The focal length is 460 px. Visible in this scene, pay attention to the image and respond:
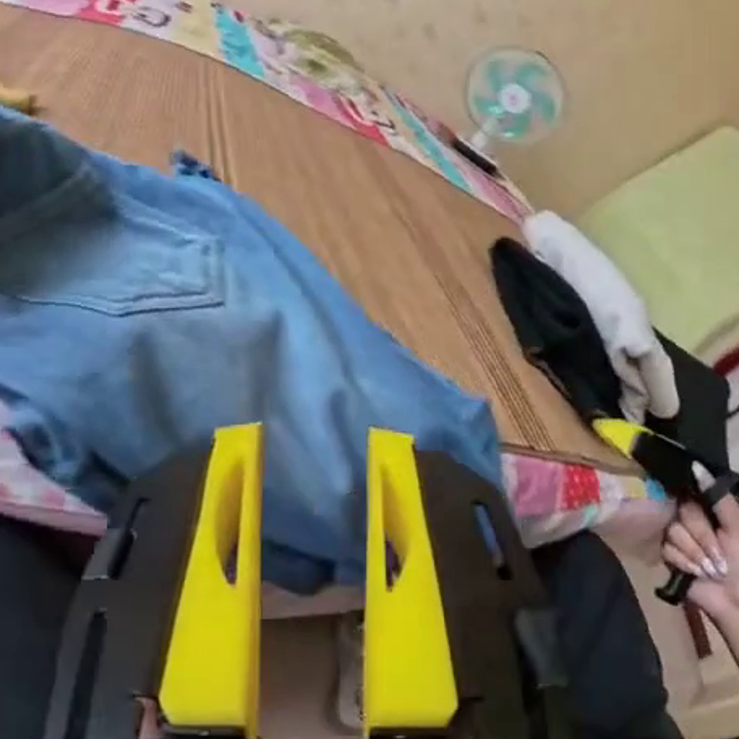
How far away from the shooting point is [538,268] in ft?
2.237

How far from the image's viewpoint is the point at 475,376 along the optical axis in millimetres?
479

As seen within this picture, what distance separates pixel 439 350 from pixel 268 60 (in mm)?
864

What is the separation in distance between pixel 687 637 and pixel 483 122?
2.469 m

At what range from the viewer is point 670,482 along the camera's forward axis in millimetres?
654

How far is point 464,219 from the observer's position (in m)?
0.873

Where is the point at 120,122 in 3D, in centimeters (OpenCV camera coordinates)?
(-24.8, -26.8, 40.4)

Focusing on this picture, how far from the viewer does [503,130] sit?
4.463 feet

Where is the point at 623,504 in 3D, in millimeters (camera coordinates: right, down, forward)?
(366, 178, 584)

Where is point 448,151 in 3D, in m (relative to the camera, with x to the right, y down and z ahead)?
(0.237, -0.642, 1.284)

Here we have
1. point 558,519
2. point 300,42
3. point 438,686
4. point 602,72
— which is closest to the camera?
point 438,686

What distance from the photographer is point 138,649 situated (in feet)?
0.191

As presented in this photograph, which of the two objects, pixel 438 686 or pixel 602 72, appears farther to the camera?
pixel 602 72

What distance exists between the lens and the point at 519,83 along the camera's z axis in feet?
4.112

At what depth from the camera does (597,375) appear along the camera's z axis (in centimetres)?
61.4

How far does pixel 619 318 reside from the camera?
0.567 m

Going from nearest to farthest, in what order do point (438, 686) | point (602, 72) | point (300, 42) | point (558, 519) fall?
point (438, 686) < point (558, 519) < point (300, 42) < point (602, 72)

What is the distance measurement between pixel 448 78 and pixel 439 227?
1033mm

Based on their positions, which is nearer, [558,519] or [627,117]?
[558,519]

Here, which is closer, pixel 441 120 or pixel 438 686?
pixel 438 686

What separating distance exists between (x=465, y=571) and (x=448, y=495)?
2.1 cm

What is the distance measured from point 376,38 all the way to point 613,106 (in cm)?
98.6

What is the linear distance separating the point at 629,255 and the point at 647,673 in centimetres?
189.1
